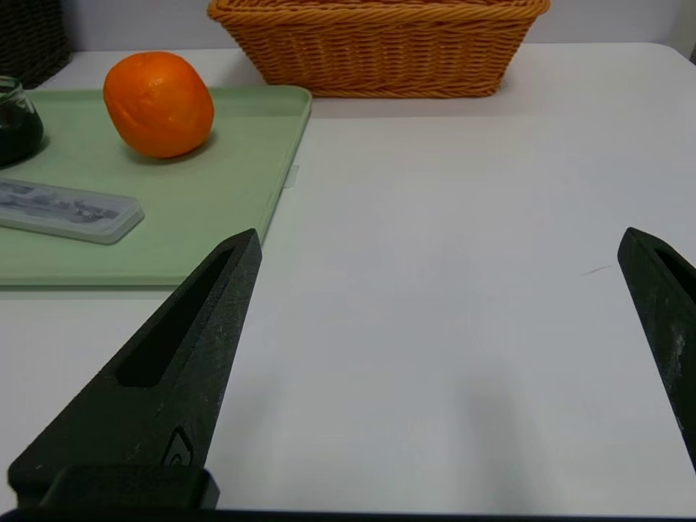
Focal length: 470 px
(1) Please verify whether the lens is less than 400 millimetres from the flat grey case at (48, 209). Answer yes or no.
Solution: yes
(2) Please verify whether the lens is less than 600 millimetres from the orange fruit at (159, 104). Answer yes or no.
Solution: yes
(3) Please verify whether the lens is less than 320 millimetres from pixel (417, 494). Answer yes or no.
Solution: yes
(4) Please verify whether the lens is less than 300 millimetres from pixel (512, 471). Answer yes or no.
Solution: yes
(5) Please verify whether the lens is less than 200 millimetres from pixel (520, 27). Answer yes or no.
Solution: no
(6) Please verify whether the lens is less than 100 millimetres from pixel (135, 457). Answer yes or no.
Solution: yes
